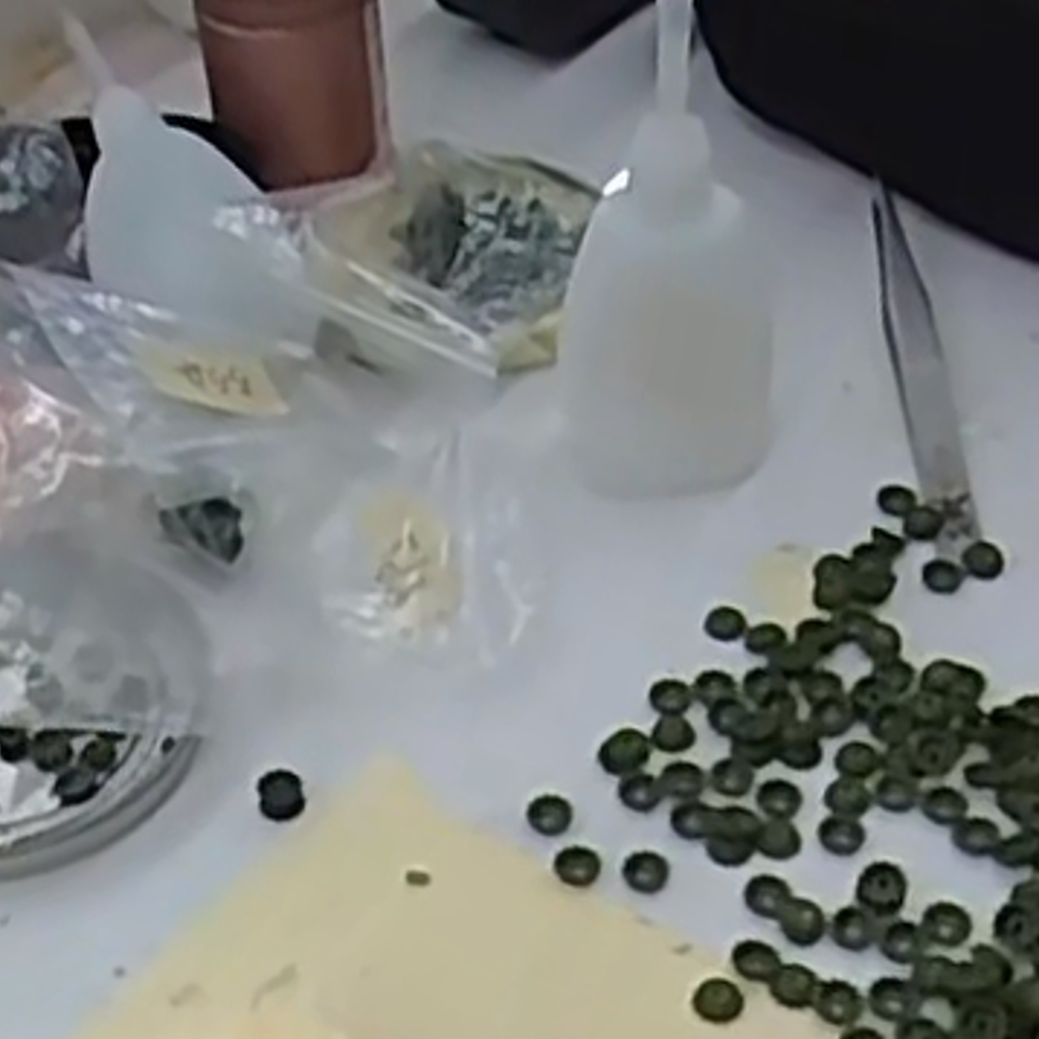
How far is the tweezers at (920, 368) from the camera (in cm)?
42.5
